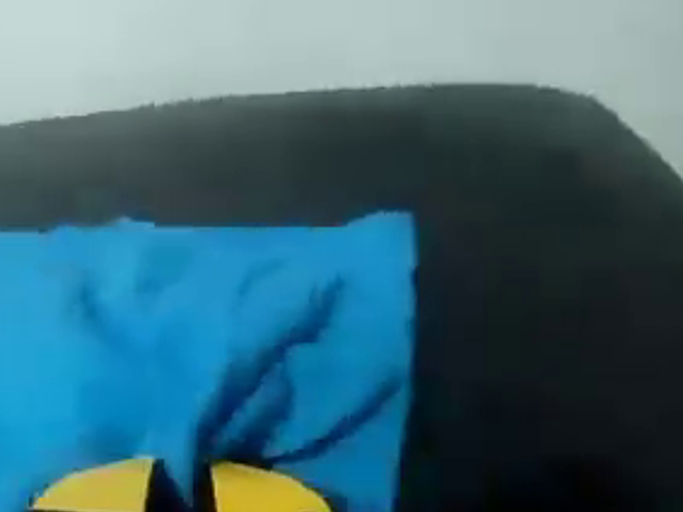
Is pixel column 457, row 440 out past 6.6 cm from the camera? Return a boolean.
True
